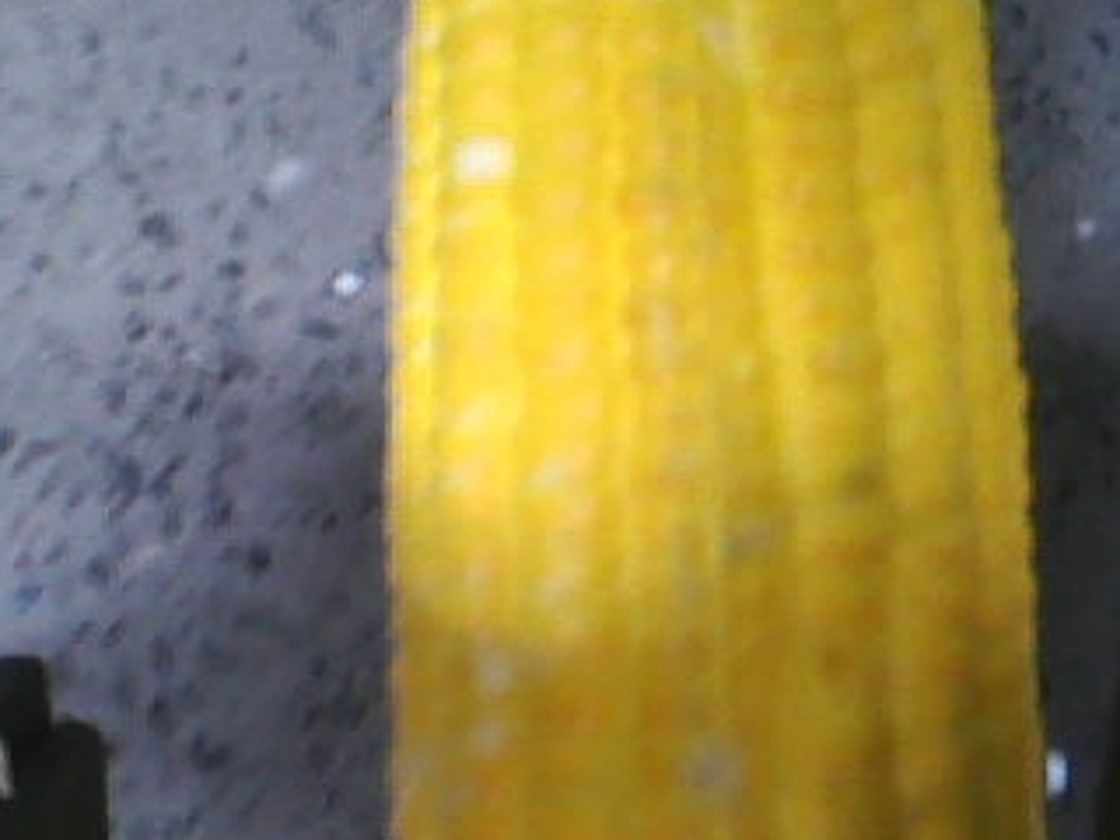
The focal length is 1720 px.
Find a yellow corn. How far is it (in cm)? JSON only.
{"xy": [719, 726], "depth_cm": 11.7}
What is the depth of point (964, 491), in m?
0.124
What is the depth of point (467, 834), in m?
0.120
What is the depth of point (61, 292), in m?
0.160
